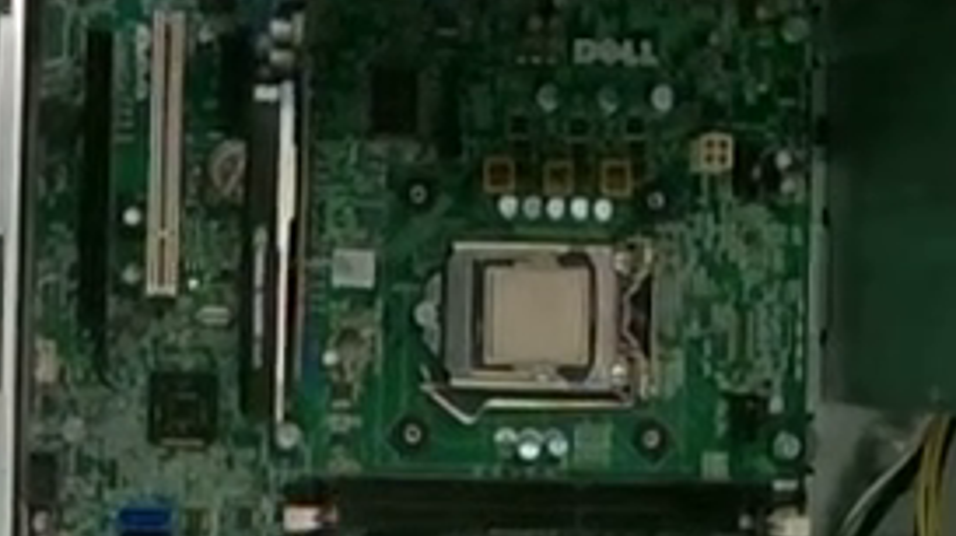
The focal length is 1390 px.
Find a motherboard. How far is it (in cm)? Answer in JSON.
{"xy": [428, 275], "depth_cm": 43.2}
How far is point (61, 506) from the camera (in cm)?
42.7
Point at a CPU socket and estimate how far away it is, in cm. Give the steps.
Position in the image: (530, 310)
Edge pixels: (442, 320), (621, 320)
Size in pixels = 621 − 442 = 179 px
True size ≈ 5.5 cm
Depth = focal length × true size / size in pixels = 1390 × 5.5 / 179 = 42.7 cm
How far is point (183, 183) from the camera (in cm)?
42.6
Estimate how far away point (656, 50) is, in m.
0.43
